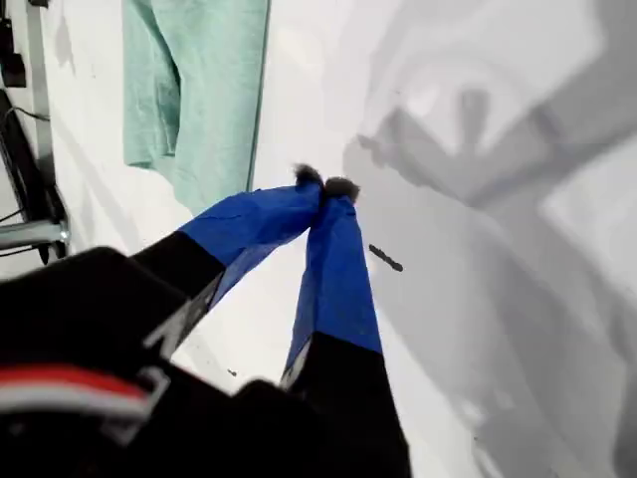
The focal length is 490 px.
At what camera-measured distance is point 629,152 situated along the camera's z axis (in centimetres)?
10.2

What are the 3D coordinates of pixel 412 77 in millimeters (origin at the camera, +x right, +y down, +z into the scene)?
(28, -46, 140)

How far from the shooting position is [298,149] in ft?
0.622

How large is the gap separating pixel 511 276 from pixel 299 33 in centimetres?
11.0

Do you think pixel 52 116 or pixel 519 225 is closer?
pixel 519 225

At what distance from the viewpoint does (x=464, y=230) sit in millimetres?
138

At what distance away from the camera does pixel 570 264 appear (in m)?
0.117

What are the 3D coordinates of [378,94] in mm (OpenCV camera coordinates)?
(20, -45, 151)

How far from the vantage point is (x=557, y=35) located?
0.108 metres

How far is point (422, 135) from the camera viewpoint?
14.2 centimetres

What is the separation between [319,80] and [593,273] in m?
0.106

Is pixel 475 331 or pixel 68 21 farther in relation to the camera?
pixel 68 21

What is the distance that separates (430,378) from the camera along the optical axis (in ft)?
0.534

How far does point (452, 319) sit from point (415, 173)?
0.046 metres

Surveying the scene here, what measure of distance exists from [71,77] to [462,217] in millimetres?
421

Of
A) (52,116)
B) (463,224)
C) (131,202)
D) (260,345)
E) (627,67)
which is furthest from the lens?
(52,116)

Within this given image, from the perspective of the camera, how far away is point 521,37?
114 millimetres

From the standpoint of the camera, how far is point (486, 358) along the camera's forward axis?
0.143 metres

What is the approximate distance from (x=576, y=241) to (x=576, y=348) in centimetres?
2.7

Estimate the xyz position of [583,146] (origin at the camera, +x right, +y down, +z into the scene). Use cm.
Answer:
(5.9, -2.0, 10.9)

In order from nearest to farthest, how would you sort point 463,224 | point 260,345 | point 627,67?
point 627,67 → point 463,224 → point 260,345

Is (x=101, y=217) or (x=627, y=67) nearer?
(x=627, y=67)

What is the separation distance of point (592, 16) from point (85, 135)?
43.3 cm
